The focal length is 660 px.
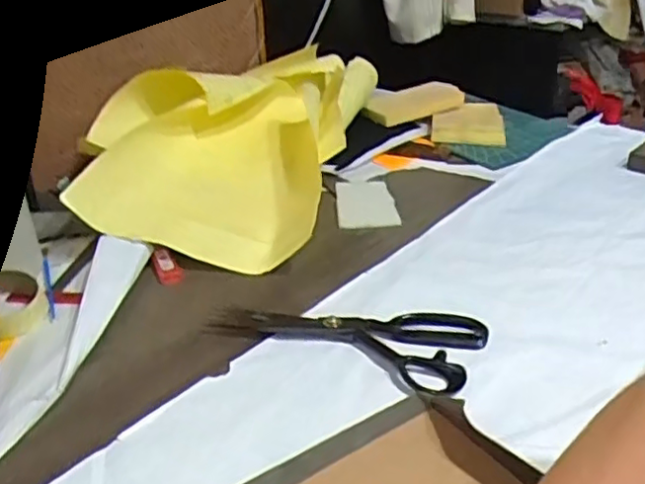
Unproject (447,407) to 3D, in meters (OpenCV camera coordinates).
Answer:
(0.091, 0.119, 0.476)

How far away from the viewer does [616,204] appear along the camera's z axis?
810 millimetres

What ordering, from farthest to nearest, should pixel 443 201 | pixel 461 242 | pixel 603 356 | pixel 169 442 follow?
pixel 443 201 → pixel 461 242 → pixel 603 356 → pixel 169 442

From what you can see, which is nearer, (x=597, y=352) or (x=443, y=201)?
(x=597, y=352)

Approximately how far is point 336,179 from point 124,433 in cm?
49.2

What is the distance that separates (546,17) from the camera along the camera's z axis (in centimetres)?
136.3

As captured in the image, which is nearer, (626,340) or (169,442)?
(169,442)

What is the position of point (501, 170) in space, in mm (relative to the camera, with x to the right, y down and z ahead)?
(242, -97, 894)

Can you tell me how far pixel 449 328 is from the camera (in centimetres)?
58.3

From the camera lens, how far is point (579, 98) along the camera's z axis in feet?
5.33

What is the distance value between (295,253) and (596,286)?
0.972ft

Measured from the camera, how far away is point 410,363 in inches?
21.37

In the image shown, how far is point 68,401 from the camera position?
1.708 feet

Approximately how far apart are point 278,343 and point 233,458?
0.386 feet

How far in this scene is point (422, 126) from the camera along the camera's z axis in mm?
1023

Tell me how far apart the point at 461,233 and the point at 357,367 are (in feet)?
0.81

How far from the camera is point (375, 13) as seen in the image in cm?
137.3

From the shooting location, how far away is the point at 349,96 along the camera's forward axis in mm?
948

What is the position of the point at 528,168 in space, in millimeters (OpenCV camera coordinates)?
(274, -98, 875)

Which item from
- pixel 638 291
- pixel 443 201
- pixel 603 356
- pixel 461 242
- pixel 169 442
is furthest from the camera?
pixel 443 201

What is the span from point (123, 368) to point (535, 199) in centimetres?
51.0

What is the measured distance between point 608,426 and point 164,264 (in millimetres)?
478
